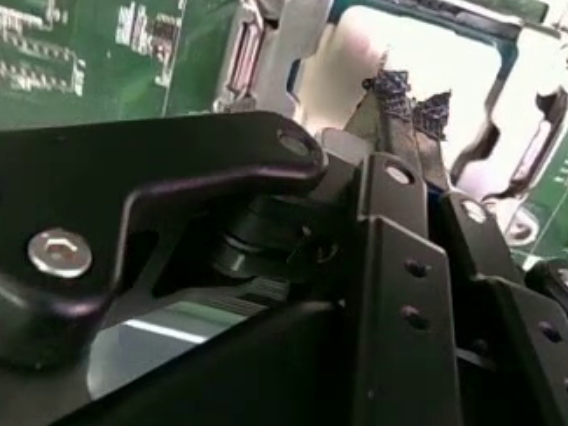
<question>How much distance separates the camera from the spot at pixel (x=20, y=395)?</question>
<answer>approximately 7.1cm</answer>
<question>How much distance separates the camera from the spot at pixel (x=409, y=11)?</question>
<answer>approximately 15.1cm</answer>
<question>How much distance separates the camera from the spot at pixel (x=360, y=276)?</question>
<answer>approximately 8.8cm</answer>
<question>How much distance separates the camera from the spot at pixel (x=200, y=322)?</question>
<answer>approximately 21.6cm</answer>
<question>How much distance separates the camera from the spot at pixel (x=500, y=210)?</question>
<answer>approximately 17.9cm</answer>
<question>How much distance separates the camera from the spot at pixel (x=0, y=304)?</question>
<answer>approximately 6.9cm</answer>
